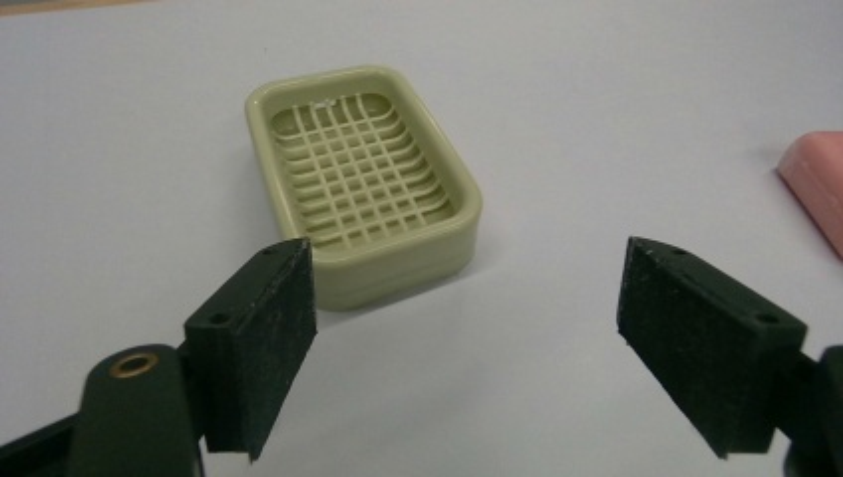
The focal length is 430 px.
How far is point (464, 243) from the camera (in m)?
0.183
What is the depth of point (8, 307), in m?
0.175
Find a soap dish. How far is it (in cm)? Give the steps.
Pixel: (372, 187)
Opposite edges: (275, 208), (451, 147)
Apparent size = √((451 − 275)² + (208 − 147)²) = 186 px
Real size ≈ 8.4 cm
Depth = focal length × real size ÷ apparent size = 430 × 8.4 ÷ 186 = 19.4 cm
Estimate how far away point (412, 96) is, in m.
0.224
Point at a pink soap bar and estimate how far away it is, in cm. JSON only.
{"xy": [812, 161], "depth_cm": 22.9}
